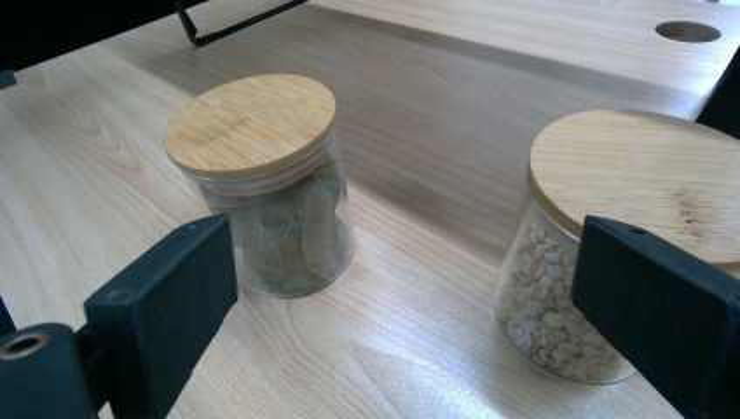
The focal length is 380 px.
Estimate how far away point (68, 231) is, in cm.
23.7
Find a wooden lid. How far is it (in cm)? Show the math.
Location: (253, 126)
Opposite edges: (167, 149), (334, 107)
Size in pixels = sqrt((334 - 167)**2 + (149 - 107)**2) = 172 px
Actual size ~ 6.4 cm
Depth = focal length * actual size / size in pixels = 380 * 6.4 / 172 = 14.1 cm
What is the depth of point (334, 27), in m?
0.429
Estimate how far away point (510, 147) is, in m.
0.253
